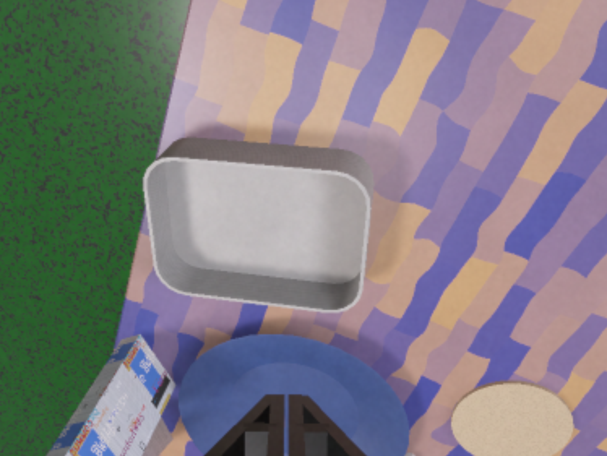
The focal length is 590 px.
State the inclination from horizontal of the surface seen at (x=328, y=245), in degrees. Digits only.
0

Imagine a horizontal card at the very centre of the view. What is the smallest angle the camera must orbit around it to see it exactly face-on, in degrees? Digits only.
31

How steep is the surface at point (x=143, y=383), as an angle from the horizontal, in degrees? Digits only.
90

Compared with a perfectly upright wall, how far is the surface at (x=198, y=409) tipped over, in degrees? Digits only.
69

